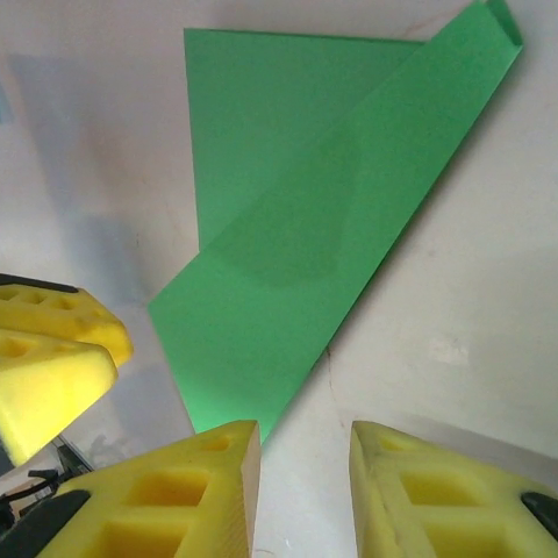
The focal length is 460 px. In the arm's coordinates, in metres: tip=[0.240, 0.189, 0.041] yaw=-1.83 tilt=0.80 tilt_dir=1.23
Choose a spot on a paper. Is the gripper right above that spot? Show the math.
Paper: pixel (326, 136)
Spot straight below the gripper: (396, 378)
Error right in the image ≈ -0.023 m
Error up in the image ≈ 0.056 m
Image right, in the arm's axes = (cos(yaw), sin(yaw)) = (cos(-1.83), sin(-1.83)) = (-0.256, -0.967)
Image up, in the arm's axes = (-sin(yaw), cos(yaw)) = (0.967, -0.256)
Move = error right * image right + error up * image up = -0.023 * (-0.256, -0.967) + 0.056 * (0.967, -0.256) = (0.060, 0.008) m
Target = tip + move = (0.240, 0.189) + (0.060, 0.008) = (0.300, 0.197) m
Distance to move = sqrt(0.060^2 + 0.008^2) = 0.061 m
Lined up (within 0.02 m)? 0.061 >= 0.02, so no
